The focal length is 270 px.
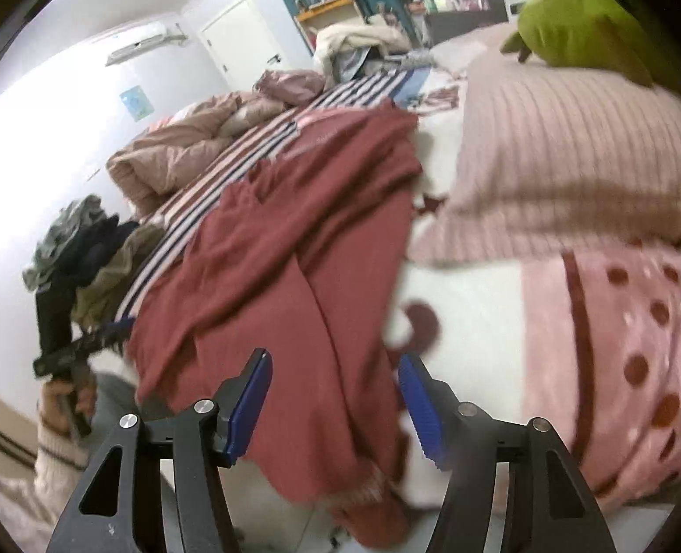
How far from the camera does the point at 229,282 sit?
233 mm

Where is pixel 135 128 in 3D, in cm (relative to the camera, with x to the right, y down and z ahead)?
(-201.1, -150.9, 180.2)

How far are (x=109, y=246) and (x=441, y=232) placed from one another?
0.555 metres

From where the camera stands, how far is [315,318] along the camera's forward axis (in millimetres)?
174

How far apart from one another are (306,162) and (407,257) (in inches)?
6.81

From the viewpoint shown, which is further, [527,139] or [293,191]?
[293,191]

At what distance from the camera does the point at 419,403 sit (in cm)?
8.4

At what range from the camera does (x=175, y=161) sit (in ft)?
2.387

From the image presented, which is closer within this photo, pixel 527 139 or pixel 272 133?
pixel 527 139

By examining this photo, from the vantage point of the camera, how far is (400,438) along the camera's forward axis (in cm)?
11.2

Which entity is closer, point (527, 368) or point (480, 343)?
point (527, 368)

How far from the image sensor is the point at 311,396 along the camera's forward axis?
0.138 m

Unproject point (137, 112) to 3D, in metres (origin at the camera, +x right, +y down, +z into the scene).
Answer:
(-2.033, -1.709, 1.772)

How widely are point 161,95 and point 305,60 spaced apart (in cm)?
166.7

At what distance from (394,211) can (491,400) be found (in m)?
0.163

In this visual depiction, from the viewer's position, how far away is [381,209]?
0.743 ft

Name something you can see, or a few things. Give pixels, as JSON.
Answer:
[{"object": "pink ribbed pillow", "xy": [557, 156]}]

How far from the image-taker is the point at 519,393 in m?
0.097
